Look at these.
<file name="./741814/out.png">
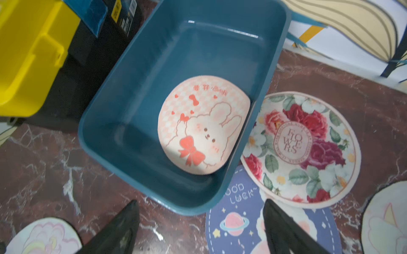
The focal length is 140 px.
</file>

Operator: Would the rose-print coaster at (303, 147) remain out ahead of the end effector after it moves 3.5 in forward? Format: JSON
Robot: {"estimate": true}
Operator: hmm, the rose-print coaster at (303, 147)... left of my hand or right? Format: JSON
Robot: {"estimate": "right"}
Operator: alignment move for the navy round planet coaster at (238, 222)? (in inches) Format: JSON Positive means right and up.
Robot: {"right_in": 2.2, "up_in": -5.1}
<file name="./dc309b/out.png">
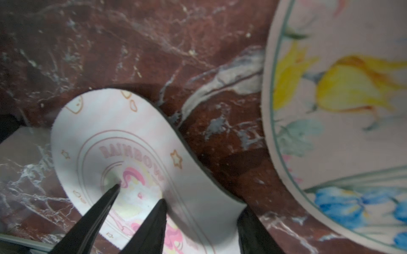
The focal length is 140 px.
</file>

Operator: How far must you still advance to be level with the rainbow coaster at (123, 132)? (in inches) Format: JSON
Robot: {"estimate_in": 0.6}
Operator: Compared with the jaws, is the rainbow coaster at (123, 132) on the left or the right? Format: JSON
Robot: {"estimate": "left"}
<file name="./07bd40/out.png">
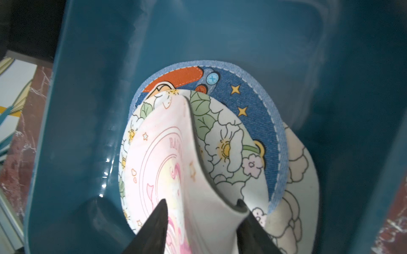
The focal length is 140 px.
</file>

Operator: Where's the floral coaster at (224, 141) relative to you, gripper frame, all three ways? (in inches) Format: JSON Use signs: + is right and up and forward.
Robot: {"right_in": 0.8, "up_in": 0.7, "forward_in": 1.8}
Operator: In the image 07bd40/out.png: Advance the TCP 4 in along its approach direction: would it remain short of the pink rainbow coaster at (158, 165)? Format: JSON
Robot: {"estimate": false}
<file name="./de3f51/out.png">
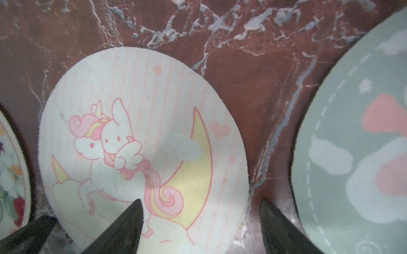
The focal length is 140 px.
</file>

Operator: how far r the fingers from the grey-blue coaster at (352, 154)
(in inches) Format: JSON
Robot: {"estimate_in": 3.7}
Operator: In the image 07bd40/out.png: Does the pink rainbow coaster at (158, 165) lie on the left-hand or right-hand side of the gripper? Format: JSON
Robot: {"estimate": "left"}
